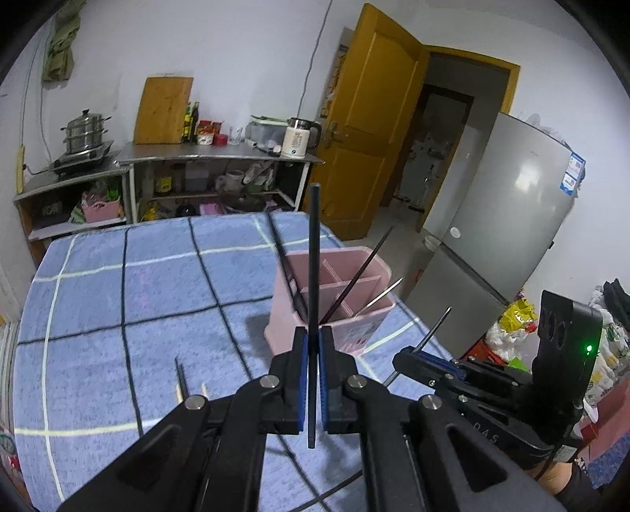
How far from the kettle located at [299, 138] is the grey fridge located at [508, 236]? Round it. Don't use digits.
One hundred nineteen centimetres.
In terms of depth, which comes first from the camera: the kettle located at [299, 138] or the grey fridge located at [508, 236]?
The grey fridge.
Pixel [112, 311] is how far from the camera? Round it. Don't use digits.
Twenty-nine centimetres.
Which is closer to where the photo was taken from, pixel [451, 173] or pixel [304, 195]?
Pixel [304, 195].
